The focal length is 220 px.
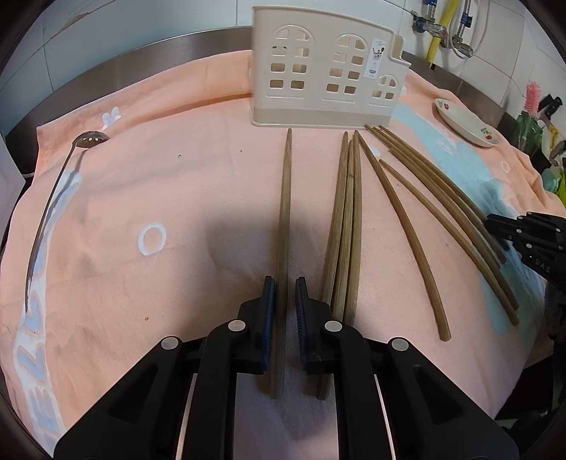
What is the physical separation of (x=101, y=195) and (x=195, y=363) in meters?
0.184

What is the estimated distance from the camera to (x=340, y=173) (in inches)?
7.30

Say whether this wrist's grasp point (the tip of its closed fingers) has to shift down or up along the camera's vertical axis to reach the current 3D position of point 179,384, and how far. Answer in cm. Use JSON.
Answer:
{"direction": "down", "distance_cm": 1.7}

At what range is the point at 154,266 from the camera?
125 mm

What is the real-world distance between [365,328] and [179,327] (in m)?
0.110

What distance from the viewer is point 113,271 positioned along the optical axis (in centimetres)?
11.8

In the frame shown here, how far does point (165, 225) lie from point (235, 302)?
0.260ft

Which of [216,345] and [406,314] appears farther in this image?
[406,314]

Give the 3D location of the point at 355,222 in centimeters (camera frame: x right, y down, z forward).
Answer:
(5.3, -0.5, 15.9)

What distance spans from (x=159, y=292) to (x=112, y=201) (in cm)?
10.5

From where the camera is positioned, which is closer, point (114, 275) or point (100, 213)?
point (114, 275)

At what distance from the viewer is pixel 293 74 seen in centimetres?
18.3

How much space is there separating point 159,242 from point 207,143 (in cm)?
12.1

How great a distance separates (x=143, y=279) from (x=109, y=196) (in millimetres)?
99

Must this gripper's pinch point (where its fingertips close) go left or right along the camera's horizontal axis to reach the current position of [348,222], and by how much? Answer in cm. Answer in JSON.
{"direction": "right", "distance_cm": 4.7}

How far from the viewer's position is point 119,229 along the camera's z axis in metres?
0.137

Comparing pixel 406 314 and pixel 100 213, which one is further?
pixel 100 213

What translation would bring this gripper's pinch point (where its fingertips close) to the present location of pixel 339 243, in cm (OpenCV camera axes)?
(3.8, -2.5, 1.7)

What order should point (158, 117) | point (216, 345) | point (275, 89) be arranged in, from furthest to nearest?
point (158, 117)
point (275, 89)
point (216, 345)

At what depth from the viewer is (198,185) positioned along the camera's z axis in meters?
0.169

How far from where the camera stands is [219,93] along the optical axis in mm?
256

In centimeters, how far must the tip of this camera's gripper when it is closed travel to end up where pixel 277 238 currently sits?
3.3

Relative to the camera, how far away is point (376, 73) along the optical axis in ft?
0.607

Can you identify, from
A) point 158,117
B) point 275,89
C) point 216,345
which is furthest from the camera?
point 158,117

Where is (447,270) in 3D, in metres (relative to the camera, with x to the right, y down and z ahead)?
(0.133, 0.034, 0.139)

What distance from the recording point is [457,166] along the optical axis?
23.8 cm

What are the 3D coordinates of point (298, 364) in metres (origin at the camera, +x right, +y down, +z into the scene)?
(0.007, 0.074, 0.101)
